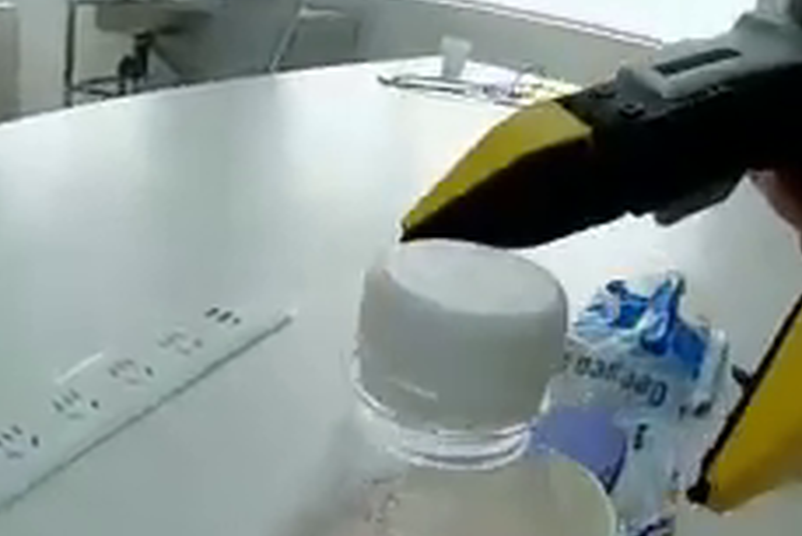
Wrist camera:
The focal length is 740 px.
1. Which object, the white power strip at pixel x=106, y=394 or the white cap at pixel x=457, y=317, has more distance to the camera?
The white power strip.
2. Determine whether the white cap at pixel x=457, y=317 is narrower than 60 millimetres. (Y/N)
Y.
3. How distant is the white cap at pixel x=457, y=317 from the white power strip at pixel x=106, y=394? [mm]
~317 millimetres.
